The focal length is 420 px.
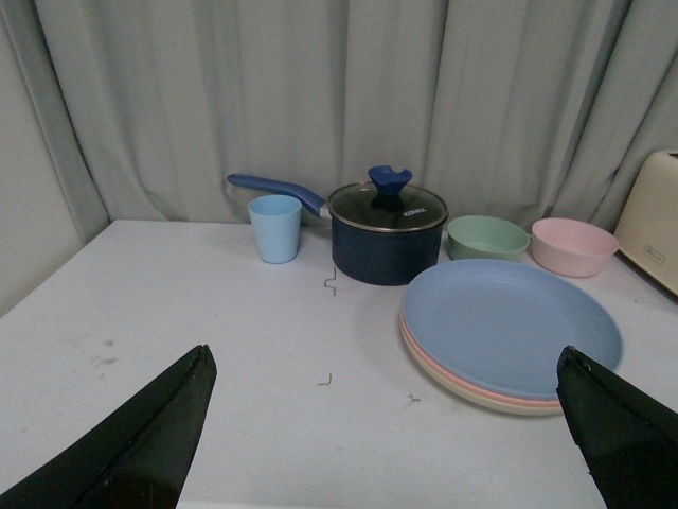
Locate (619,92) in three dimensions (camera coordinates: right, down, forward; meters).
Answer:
(0.387, -0.231, 0.577)

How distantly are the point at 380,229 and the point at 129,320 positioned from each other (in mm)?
327

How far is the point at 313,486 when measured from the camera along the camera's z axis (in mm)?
336

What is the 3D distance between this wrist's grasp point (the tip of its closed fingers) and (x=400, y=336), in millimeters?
401

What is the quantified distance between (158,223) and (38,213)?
0.189m

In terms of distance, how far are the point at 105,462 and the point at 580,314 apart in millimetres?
523

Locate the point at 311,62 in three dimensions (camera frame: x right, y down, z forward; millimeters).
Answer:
(-36, -269, 570)

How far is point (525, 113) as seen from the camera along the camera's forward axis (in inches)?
24.00

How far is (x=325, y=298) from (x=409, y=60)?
1.099ft

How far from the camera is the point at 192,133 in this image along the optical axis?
0.624 metres

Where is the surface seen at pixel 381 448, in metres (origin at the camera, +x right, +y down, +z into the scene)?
(0.038, 0.163, 0.367)

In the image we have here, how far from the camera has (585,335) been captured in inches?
18.21

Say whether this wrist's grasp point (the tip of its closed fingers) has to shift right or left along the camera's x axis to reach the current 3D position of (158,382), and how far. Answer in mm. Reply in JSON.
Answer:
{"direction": "left", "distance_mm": 45}

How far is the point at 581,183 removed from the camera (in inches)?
25.88

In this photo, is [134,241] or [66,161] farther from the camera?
[134,241]

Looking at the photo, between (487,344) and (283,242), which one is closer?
(487,344)

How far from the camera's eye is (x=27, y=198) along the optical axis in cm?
55.6

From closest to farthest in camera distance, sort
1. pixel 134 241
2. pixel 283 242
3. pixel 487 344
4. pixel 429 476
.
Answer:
1. pixel 429 476
2. pixel 487 344
3. pixel 283 242
4. pixel 134 241

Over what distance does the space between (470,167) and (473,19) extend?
20.1cm

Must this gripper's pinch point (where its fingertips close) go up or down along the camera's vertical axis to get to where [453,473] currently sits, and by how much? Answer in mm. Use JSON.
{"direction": "down", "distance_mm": 154}

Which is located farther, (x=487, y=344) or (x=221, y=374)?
(x=487, y=344)

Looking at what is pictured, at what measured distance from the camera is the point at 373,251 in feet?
1.812

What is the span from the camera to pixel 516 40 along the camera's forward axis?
0.541 meters

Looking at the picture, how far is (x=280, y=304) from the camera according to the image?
54.0 cm

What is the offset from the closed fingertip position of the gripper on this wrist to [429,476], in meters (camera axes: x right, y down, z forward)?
(0.065, 0.155, 0.242)

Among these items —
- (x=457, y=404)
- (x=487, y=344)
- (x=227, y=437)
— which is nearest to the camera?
(x=227, y=437)

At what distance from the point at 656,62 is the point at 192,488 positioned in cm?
72.7
